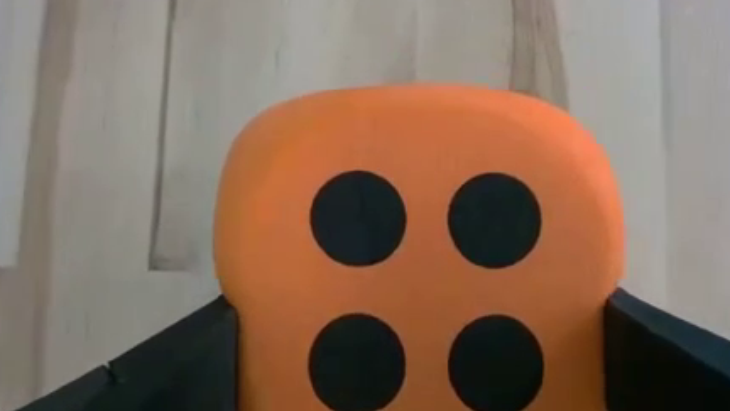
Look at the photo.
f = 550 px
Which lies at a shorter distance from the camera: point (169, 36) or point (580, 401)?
Point (580, 401).
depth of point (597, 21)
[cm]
19.8 centimeters.
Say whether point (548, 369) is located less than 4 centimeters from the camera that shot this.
No.
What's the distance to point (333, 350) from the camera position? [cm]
9.4 centimeters.
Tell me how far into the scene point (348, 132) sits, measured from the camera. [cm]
10.0 centimeters.
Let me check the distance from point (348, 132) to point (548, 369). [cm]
5.5 centimeters.
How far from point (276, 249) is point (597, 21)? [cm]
16.0 centimeters.
